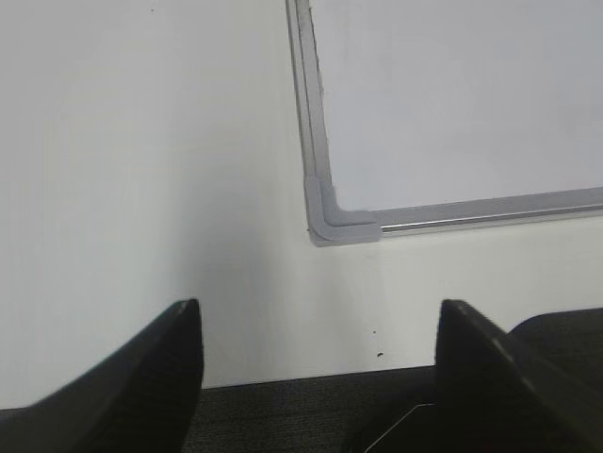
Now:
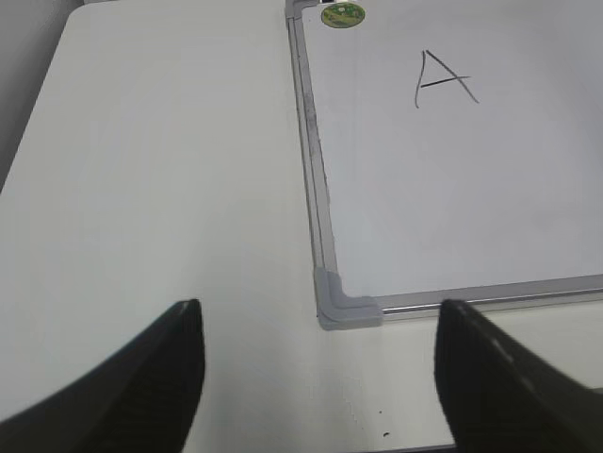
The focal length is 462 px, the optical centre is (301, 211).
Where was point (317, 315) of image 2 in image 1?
[307, 229]
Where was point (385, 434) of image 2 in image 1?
[379, 354]
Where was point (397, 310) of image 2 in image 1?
[396, 227]
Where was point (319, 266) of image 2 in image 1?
[311, 176]
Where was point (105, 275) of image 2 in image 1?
[64, 183]
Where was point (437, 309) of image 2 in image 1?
[441, 224]
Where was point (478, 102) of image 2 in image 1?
out of view
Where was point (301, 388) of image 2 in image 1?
[292, 309]
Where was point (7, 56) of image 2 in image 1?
out of view
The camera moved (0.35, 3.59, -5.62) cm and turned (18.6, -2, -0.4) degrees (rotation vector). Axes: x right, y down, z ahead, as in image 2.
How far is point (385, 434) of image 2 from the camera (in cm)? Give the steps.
Match in image 1: (379, 354)
Lens distortion: small
Without the rotation = (379, 354) rotated by (-18.6, 2, 0.4) degrees = (410, 547)
Disparity in y = 547 − 434 = 113 px
Pixels from centre = 547 − 211 = 336 px
Depth = (focal length × move down − pixels from centre × move ahead) ÷ disparity = (462 × 3.59 − 336 × (-5.62)) ÷ 113 = (1658.58 − (-1888.32)) ÷ 113 = 3546.9 ÷ 113 = 31.4 cm
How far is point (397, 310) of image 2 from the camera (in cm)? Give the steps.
Match in image 1: (396, 227)
Lens distortion: small
Without the rotation = (396, 227) rotated by (-18.6, 2, 0.4) degrees = (419, 386)
Disparity in y = 386 − 310 = 76 px
Pixels from centre = 386 − 211 = 175 px
Depth = (focal length × move down − pixels from centre × move ahead) ÷ disparity = (462 × 3.59 − 175 × (-5.62)) ÷ 76 = (1658.58 − (-983.5)) ÷ 76 = 2642.08 ÷ 76 = 34.8 cm
